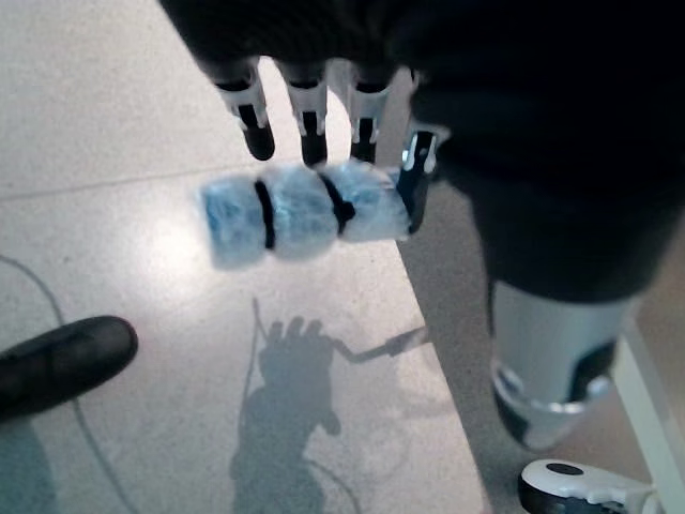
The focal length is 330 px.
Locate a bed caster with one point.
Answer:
[578,488]

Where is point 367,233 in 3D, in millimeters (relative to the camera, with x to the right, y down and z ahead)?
(7, -16, 129)

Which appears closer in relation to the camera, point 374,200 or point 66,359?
point 374,200

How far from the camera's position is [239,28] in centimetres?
7.4

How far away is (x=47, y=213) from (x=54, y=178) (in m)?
0.043

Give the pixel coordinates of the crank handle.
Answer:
(305,208)

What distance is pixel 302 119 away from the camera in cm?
16.1

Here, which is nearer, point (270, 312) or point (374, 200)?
point (374, 200)

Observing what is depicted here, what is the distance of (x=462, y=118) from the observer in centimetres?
7.4

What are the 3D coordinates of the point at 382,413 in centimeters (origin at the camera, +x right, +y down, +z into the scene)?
(4.0, 17.6, 42.4)

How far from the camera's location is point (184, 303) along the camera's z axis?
0.390m

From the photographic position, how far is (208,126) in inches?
17.84

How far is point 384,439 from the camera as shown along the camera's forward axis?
41.7 centimetres

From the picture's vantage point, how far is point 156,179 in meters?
0.416

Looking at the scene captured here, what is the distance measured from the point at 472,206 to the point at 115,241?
426 mm

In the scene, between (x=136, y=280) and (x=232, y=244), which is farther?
(x=136, y=280)

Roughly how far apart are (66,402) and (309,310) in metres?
0.262

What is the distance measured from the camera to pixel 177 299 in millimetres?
389

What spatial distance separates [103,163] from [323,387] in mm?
376
